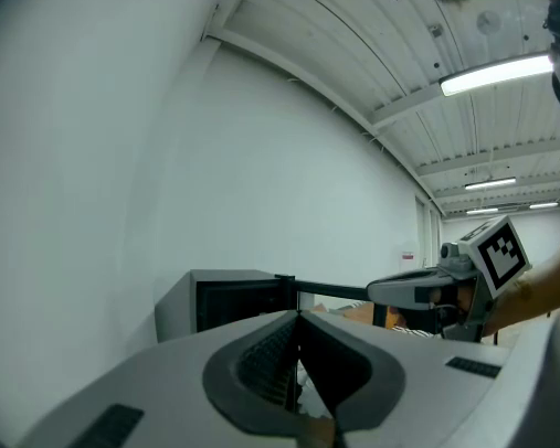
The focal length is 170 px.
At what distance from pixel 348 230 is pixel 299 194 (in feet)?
2.059

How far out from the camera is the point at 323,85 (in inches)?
51.21

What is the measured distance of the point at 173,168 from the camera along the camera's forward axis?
80.2cm

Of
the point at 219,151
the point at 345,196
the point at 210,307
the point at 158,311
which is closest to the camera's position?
the point at 210,307

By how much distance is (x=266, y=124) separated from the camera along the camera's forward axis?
114.5 centimetres

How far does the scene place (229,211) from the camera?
0.944 metres

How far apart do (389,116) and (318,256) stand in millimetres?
1802

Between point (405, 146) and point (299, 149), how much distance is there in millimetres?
2172

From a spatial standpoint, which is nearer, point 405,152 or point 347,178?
point 347,178

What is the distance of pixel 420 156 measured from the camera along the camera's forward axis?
2.310 m

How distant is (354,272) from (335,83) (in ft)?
6.446

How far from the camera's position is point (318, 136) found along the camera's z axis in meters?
1.425

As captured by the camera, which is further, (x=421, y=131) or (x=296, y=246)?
(x=421, y=131)

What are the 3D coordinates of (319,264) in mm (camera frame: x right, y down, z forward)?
(310, 317, 1259)

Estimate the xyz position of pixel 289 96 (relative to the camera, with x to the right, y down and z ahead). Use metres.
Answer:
(0.071, -1.152, 1.303)

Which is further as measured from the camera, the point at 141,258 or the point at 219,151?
the point at 219,151

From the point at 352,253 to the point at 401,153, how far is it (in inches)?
81.29

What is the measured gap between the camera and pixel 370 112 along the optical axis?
1.700 metres

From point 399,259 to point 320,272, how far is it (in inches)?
66.26

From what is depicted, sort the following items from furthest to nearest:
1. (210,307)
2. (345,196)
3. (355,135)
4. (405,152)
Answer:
(405,152) → (355,135) → (345,196) → (210,307)

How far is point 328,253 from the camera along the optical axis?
52.14 inches

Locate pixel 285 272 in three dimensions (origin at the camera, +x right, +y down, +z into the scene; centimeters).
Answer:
(3.5, 32.3, 109.2)

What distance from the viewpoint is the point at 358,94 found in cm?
149.7
